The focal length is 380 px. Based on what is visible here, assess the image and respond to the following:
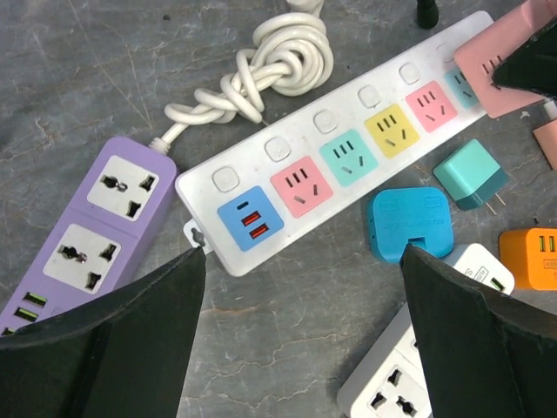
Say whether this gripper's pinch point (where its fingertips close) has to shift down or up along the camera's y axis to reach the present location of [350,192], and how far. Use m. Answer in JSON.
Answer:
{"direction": "up", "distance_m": 0.031}

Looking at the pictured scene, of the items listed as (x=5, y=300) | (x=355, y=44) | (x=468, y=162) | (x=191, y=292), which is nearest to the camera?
(x=191, y=292)

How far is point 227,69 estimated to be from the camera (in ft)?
0.994

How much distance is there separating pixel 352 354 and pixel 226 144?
0.185m

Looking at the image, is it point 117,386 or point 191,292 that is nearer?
point 117,386

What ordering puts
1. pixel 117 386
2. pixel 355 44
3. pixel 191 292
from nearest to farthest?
pixel 117 386 → pixel 191 292 → pixel 355 44

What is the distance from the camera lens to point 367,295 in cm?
28.6

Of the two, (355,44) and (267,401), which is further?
(355,44)

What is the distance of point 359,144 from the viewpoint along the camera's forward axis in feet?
0.899

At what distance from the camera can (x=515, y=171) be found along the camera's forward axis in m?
0.321

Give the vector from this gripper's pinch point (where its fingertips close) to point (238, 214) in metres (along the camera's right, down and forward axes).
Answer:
(-0.037, -0.015, 0.105)

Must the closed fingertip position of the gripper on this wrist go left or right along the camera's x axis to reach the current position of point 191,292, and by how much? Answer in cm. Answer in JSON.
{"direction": "left", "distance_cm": 4.0}

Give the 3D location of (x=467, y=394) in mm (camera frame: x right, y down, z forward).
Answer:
(46, 45, 87)

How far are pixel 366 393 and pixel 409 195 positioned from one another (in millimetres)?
146

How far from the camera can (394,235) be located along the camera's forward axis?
0.280 meters

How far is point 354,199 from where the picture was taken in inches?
10.52

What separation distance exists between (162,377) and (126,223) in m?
0.158

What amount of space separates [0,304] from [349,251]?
0.238 metres

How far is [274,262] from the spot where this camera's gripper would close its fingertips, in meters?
0.135

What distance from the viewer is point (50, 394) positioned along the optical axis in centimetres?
6.2

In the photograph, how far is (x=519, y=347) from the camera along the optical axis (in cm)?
6.5

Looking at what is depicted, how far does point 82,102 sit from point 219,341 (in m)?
0.199

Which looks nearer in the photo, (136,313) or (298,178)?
(136,313)

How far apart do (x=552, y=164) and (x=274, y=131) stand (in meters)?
0.258

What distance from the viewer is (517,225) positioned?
0.312 metres

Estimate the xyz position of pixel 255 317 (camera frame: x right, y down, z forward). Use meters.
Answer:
(-0.016, 0.078, 0.274)

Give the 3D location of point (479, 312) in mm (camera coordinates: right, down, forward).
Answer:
(45, 23, 82)
